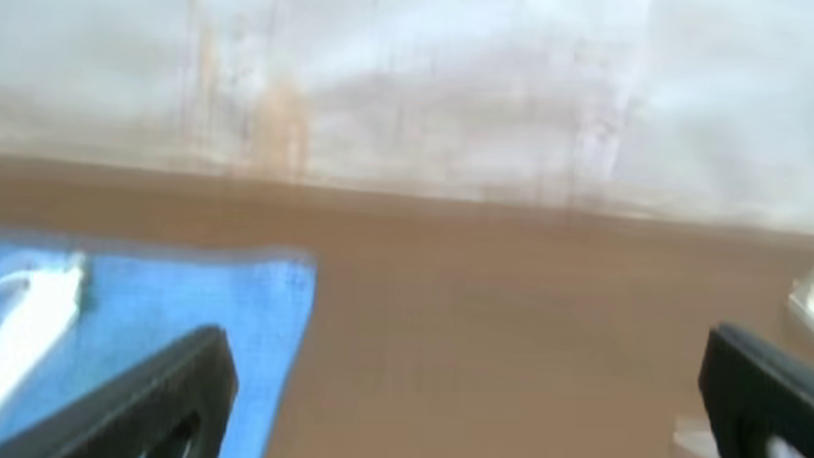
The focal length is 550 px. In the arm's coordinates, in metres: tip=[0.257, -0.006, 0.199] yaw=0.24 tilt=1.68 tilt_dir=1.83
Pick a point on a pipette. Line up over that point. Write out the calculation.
Pipette: at (7, 338)
Where the gripper would land: below the image
Gap right in the image ≈ -0.253 m
Gap up in the image ≈ 0.172 m
Image right, in the arm's axes = (cos(yaw), sin(yaw)) = (cos(0.24), sin(0.24)) = (0.971, 0.238)
Image up, in the arm's axes = (-sin(yaw), cos(yaw)) = (-0.238, 0.971)
Move = gap right * image right + gap up * image up = -0.253 * (0.971, 0.238) + 0.172 * (-0.238, 0.971) = (-0.287, 0.107) m
Goal = tip + move = (0.257, -0.006) + (-0.287, 0.107) = (-0.030, 0.101) m
Length of the move = sqrt((-0.287)^2 + 0.107^2) = 0.306 m
Lined up before the move (within 0.02 m)? 0.306 >= 0.02, so no
